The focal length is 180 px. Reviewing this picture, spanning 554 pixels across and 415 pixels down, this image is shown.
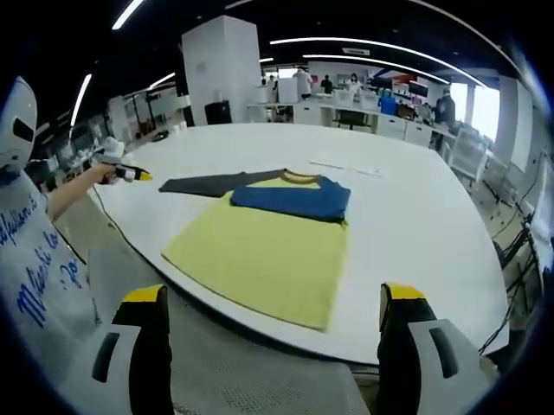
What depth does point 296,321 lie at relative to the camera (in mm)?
239

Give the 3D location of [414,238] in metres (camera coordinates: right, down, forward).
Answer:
(0.330, 0.071, 0.333)

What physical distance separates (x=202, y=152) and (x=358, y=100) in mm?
2309

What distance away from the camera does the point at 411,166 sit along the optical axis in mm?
624

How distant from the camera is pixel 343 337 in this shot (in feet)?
0.679

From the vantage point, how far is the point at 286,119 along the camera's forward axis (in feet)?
13.373

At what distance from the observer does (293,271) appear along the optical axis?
0.312 m

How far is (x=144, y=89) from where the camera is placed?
400.3cm

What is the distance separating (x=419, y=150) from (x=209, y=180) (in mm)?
1131

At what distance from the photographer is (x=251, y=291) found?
0.938 feet

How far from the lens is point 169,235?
40.7 centimetres

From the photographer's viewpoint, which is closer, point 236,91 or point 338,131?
point 338,131

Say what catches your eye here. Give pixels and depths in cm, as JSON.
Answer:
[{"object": "white pillar", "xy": [221, 73], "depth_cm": 229.0}, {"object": "blue sleeve", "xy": [292, 197], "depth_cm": 48.8}, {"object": "big white table", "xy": [416, 217], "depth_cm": 38.5}, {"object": "dark grey sleeve", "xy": [204, 183], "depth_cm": 59.3}]

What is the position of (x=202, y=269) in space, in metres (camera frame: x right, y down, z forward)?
(-0.140, 0.120, 0.326)

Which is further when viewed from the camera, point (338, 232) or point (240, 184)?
point (240, 184)

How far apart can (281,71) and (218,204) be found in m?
5.423

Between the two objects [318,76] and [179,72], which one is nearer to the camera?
[179,72]

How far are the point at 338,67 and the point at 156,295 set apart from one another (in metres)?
7.693
